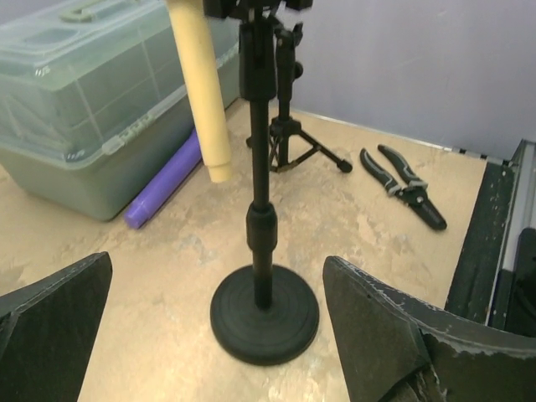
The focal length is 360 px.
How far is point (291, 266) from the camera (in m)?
0.412
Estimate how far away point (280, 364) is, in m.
0.332
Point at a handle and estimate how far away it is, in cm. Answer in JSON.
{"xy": [373, 167], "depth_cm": 51.1}
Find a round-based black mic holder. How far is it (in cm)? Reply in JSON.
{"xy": [265, 335], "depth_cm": 33.9}
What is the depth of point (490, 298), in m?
0.364
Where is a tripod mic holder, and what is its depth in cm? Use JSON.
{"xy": [265, 305], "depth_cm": 35.1}
